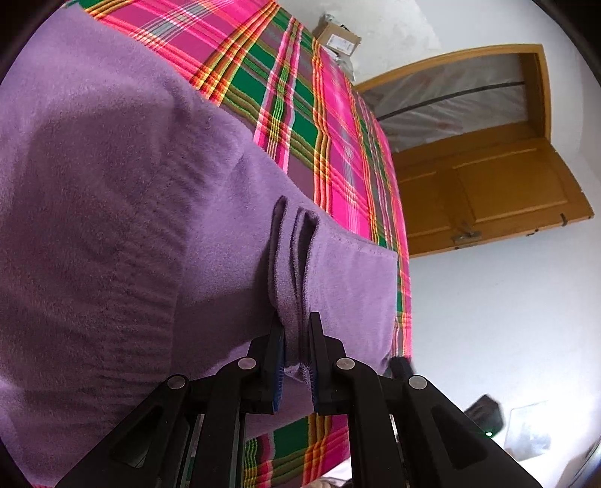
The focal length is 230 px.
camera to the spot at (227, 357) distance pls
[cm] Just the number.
10.1
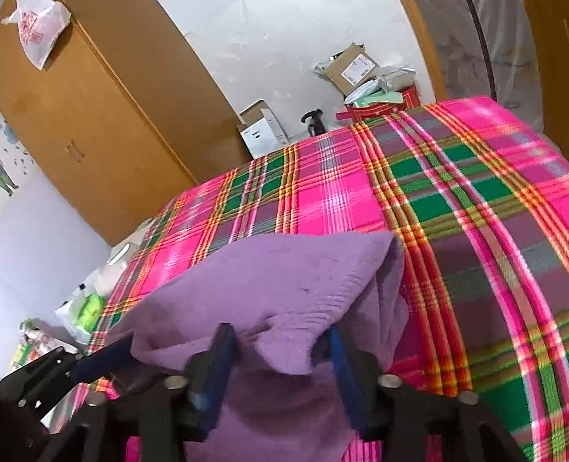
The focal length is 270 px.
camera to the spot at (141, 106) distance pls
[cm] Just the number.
76.3
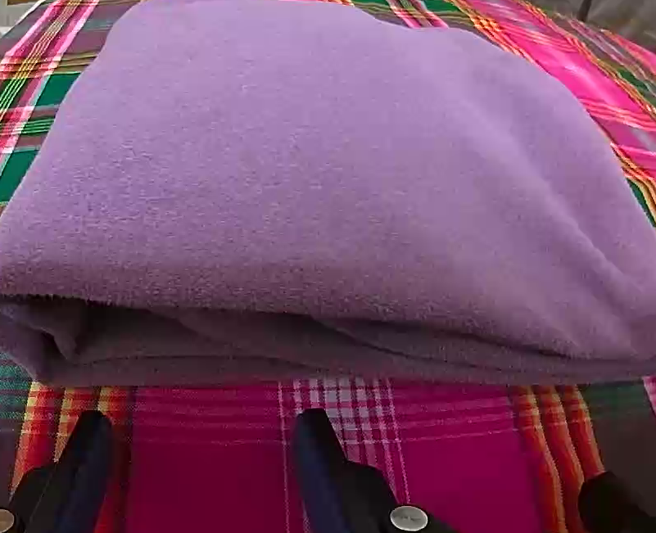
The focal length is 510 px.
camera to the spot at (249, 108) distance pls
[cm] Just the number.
13.8
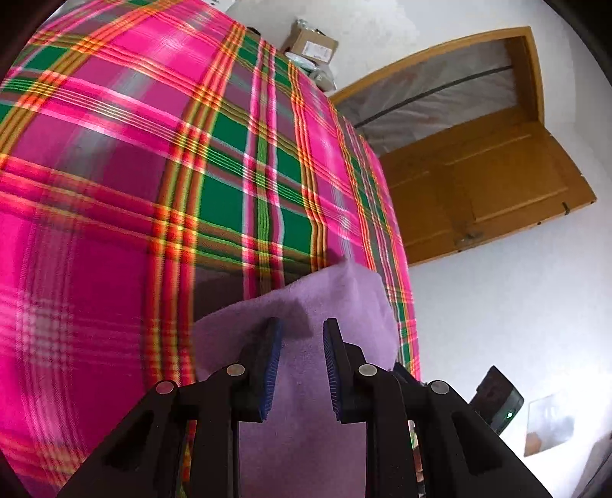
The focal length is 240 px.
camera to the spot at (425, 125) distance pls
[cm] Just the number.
156.2
